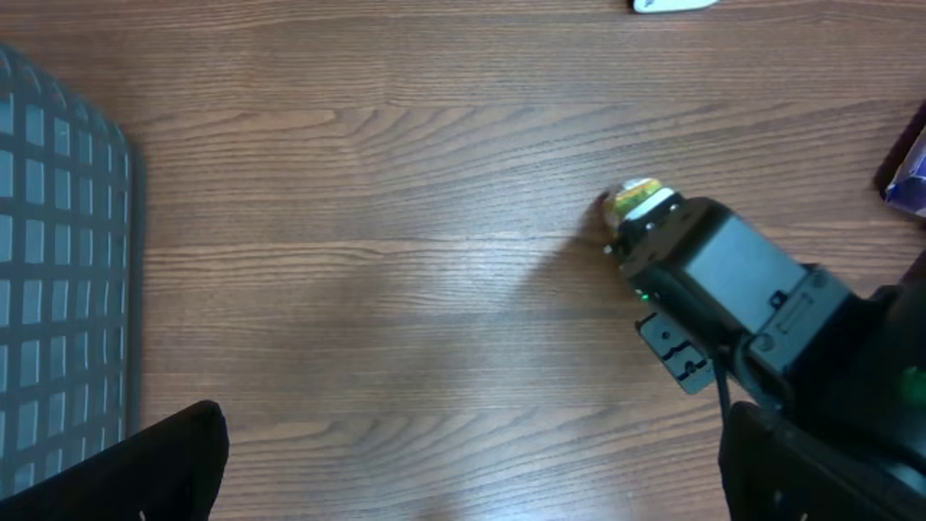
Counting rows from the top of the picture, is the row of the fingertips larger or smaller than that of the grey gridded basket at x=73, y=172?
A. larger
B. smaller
A
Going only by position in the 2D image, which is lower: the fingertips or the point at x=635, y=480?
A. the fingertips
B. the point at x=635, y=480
B
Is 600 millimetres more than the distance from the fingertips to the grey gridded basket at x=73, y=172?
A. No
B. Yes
B
